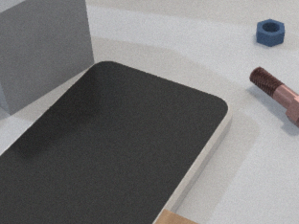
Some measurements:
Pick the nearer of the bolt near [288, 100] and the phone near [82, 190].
the phone
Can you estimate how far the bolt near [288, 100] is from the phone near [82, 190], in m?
0.091 m
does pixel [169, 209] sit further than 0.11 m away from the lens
yes
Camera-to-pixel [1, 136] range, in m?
0.215 m
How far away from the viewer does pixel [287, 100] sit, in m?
0.210 m
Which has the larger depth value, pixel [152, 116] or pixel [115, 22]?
pixel [115, 22]
